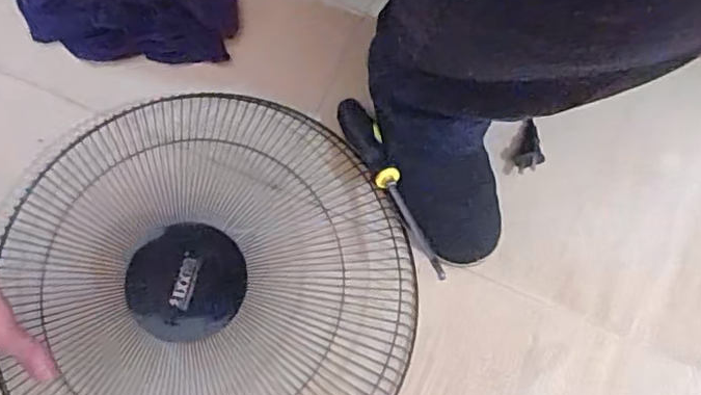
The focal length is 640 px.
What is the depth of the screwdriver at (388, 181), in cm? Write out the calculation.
Edges: (350, 98), (439, 279)
Actual size across the view ≈ 18.6 cm
Size in the image = sqrt((439 - 350)^2 + (279 - 98)^2) = 202 px
Distance from the camera = focal length * actual size / size in the image = 640 * 18.6 / 202 = 58.9 cm
